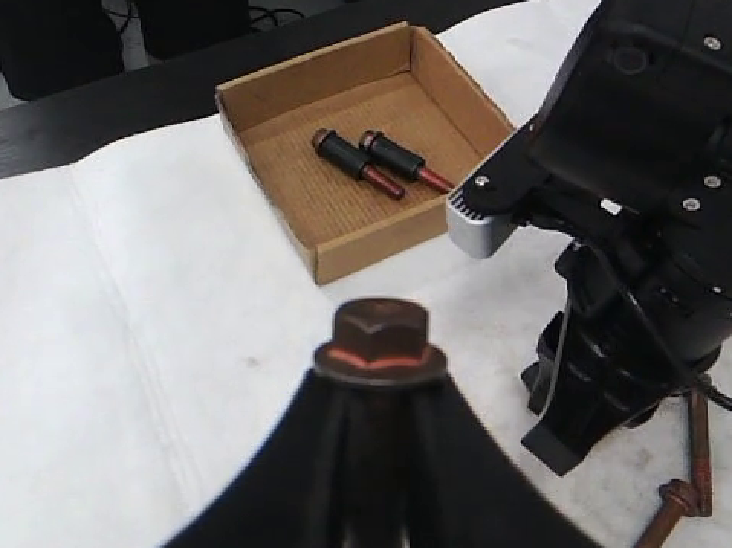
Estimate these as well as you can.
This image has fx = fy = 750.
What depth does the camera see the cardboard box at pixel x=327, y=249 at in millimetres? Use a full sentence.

From the viewpoint of this photo, the cardboard box at pixel x=327, y=249 is 426 mm away.

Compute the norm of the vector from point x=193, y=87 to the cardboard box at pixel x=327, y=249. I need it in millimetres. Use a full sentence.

From point x=193, y=87 to the cardboard box at pixel x=327, y=249 it is 208 mm.

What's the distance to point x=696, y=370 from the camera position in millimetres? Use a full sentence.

From the viewpoint of this photo, point x=696, y=370 is 313 mm away.

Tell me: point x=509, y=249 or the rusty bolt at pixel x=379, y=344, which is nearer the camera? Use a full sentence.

Checking point x=509, y=249 against the rusty bolt at pixel x=379, y=344, the one with less depth is the rusty bolt at pixel x=379, y=344.

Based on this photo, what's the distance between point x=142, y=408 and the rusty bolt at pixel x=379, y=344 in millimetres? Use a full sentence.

Taking depth into account, point x=142, y=408 and the rusty bolt at pixel x=379, y=344 are 338 mm apart.

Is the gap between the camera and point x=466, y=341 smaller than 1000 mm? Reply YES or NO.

YES.

